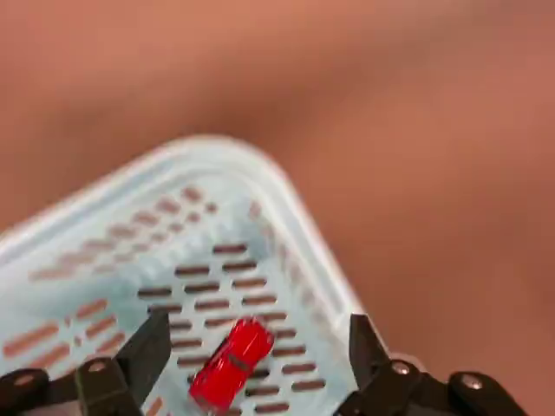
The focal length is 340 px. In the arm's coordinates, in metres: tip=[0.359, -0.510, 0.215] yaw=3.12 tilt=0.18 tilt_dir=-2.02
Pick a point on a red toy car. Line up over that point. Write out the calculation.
Red toy car: at (224, 374)
Going straight down, the gripper lands at: (260, 265)
Error right in the image ≈ -0.037 m
Error up in the image ≈ -0.108 m
Image right, in the arm's axes = (cos(yaw), sin(yaw)) = (cos(3.12), sin(3.12)) = (-1.000, 0.022)
Image up, in the arm's axes = (-sin(yaw), cos(yaw)) = (-0.022, -1.000)
Move = error right × image right + error up × image up = -0.037 × (-1.000, 0.022) + (-0.108) × (-0.022, -1.000) = (0.039, 0.107) m
Target = tip + move = (0.359, -0.510) + (0.039, 0.107) = (0.398, -0.403) m
Length of the move = √(0.039² + 0.107²) = 0.114 m
Lined up before the move (within 0.02 m)? 0.114 ≥ 0.02, so no
